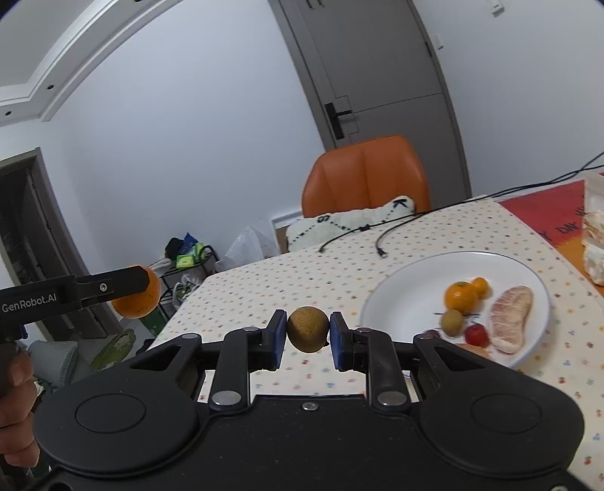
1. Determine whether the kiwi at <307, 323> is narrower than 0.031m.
Yes
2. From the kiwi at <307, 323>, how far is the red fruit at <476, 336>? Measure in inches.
Roughly 7.7in
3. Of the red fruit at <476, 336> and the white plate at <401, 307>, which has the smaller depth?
The red fruit
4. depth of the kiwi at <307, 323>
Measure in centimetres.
Roughly 12.3cm
